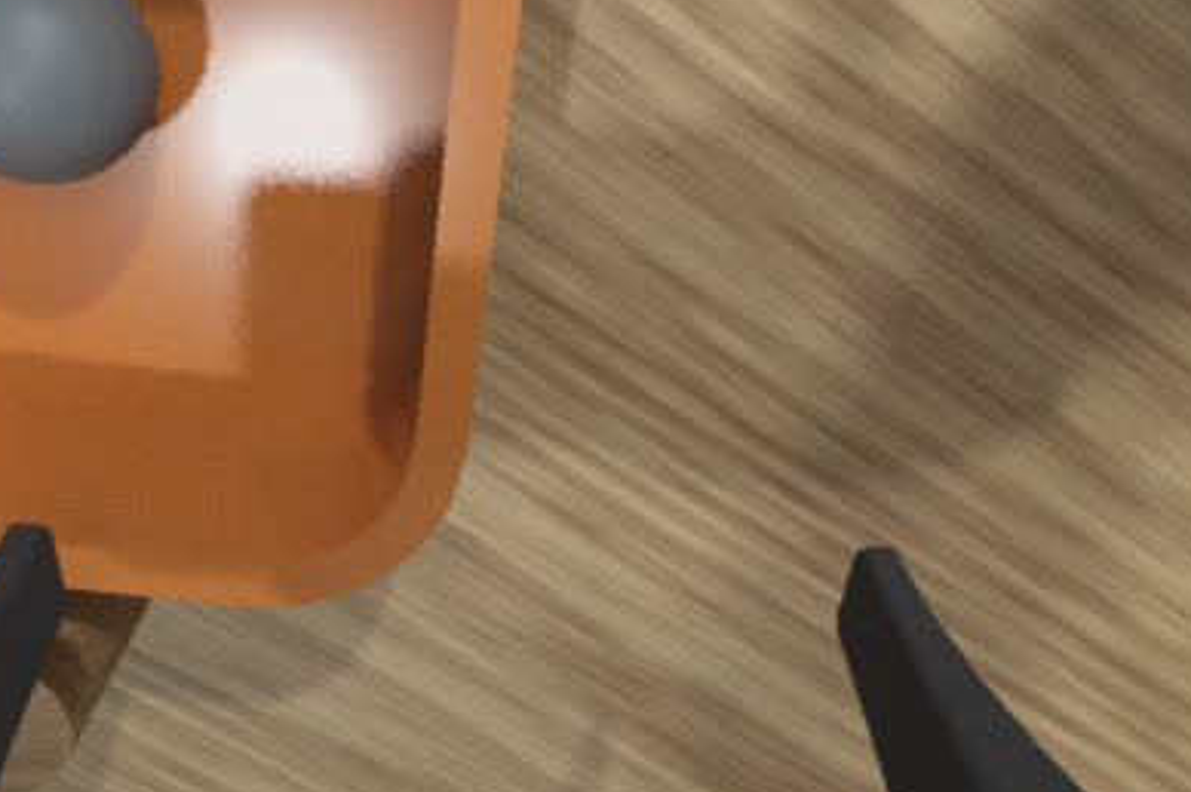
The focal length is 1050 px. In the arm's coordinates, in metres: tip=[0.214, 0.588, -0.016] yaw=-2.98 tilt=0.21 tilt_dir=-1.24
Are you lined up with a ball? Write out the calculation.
Ball: pixel (38, 69)
Where the gripper would land: (477, 355)
Gap right in the image ≈ -0.064 m
Gap up in the image ≈ 0.058 m
Image right, in the arm's axes = (cos(yaw), sin(yaw)) = (cos(-2.98), sin(-2.98)) = (-0.987, -0.161)
Image up, in the arm's axes = (-sin(yaw), cos(yaw)) = (0.161, -0.987)
Move = gap right · image right + gap up · image up = -0.064 · (-0.987, -0.161) + 0.058 · (0.161, -0.987) = (0.073, -0.047) m
New position = tip + move = (0.214, 0.588) + (0.073, -0.047) = (0.287, 0.541) m
Distance to move = √(0.073² + (-0.047)²) = 0.087 m
Lined up (within 0.02 m)? 0.087 ≥ 0.02, so no
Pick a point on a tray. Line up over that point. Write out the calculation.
Tray: pixel (259, 191)
Where the gripper would land: (477, 355)
Gap right in the image ≈ -0.040 m
Gap up in the image ≈ 0.032 m
Image right, in the arm's axes = (cos(yaw), sin(yaw)) = (cos(-2.98), sin(-2.98)) = (-0.987, -0.161)
Image up, in the arm's axes = (-sin(yaw), cos(yaw)) = (0.161, -0.987)
Move = gap right · image right + gap up · image up = -0.040 · (-0.987, -0.161) + 0.032 · (0.161, -0.987) = (0.045, -0.025) m
New position = tip + move = (0.214, 0.588) + (0.045, -0.025) = (0.259, 0.563) m
Distance to move = √(0.045² + (-0.025)²) = 0.051 m
Lined up already (within 0.02 m)? 0.051 ≥ 0.02, so no
